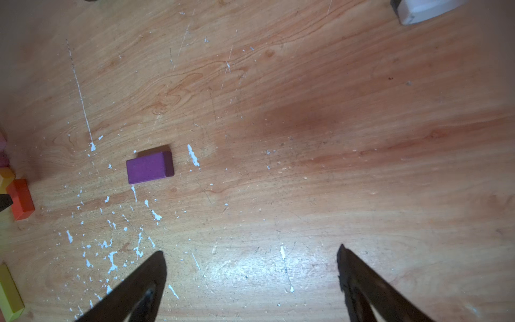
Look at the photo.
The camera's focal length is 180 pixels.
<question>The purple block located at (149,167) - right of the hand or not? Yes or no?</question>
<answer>No</answer>
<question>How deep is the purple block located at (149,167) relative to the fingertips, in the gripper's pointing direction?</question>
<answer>Something like 12.6 cm.</answer>
